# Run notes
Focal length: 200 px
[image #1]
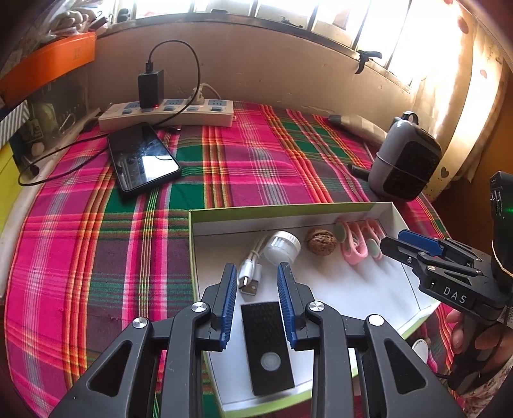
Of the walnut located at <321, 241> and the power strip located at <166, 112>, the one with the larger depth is the power strip.
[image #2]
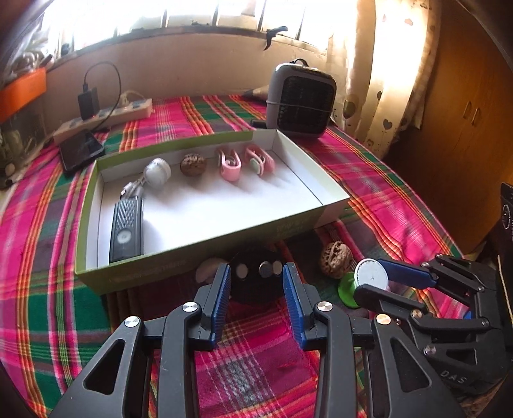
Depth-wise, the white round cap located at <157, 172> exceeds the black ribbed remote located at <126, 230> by 0.052 m.
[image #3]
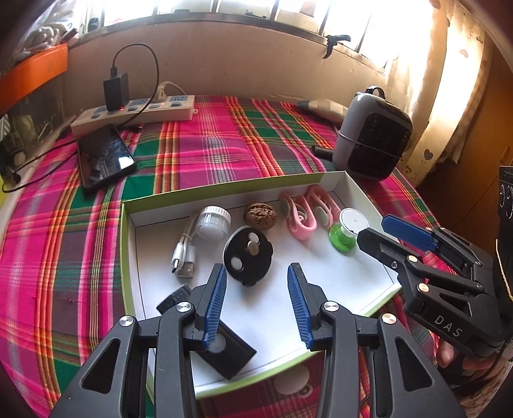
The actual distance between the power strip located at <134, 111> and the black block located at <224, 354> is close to 0.363 m.
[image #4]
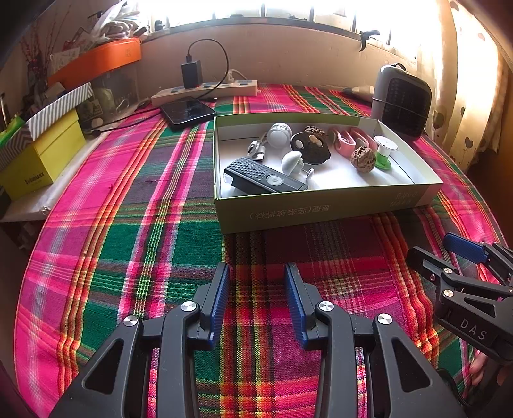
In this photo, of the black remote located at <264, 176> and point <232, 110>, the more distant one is point <232, 110>.
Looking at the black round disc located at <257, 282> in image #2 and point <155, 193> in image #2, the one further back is point <155, 193> in image #2.
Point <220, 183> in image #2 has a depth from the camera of 0.215 m.
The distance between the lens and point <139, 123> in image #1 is 0.258 m.
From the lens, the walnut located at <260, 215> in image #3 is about 0.168 m away.
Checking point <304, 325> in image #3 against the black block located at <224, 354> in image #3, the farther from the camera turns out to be the black block located at <224, 354> in image #3.
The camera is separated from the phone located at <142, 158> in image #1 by 0.209 m.
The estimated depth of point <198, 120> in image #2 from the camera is 0.334 m.
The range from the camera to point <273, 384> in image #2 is 0.096 m.
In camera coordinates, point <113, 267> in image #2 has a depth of 0.096 m.
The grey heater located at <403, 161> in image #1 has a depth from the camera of 0.220 m.
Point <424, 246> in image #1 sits 0.158 m from the camera.
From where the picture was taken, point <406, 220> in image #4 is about 0.155 m away.
